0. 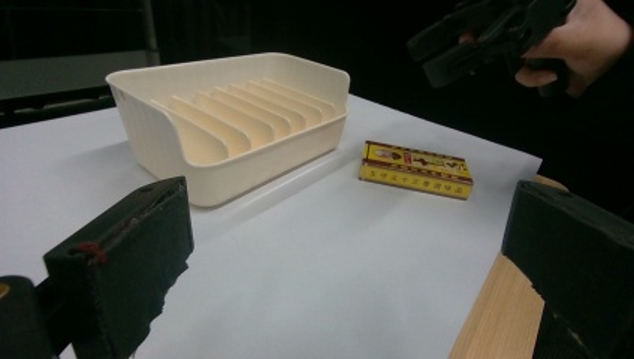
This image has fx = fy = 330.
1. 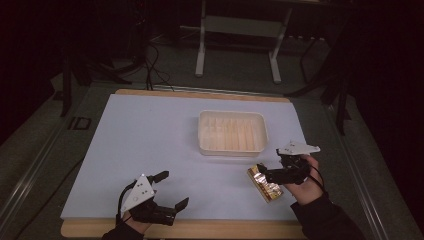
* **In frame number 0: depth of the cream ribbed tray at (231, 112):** 0.34 m
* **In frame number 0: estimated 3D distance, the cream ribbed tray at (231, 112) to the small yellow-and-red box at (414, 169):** 0.21 m
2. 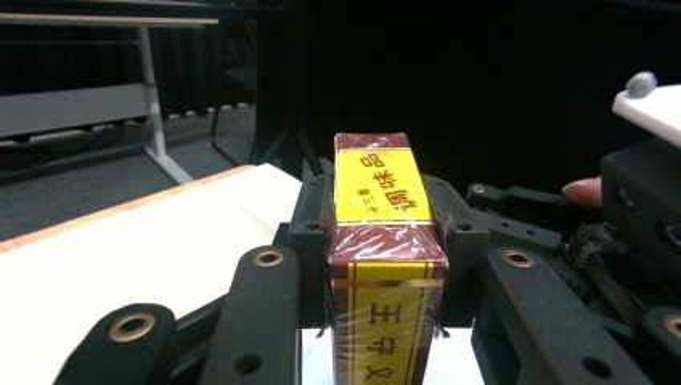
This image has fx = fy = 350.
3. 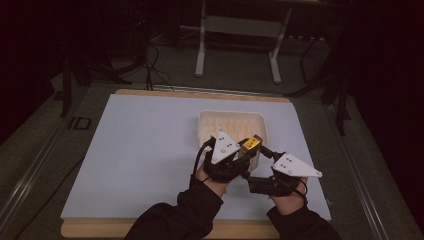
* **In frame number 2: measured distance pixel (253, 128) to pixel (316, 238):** 2.31 m
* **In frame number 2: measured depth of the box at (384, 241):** 0.08 m
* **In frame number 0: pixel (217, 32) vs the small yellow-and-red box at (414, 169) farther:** pixel (217, 32)
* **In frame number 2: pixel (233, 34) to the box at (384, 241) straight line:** 1.73 m
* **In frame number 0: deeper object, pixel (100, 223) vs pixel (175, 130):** pixel (175, 130)
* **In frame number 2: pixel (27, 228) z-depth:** 1.29 m
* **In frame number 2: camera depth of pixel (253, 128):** 2.27 m
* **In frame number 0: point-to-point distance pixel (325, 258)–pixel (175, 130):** 0.15 m
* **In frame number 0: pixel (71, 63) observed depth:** 1.47 m
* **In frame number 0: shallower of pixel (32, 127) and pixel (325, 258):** pixel (325, 258)
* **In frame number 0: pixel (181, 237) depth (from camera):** 0.08 m
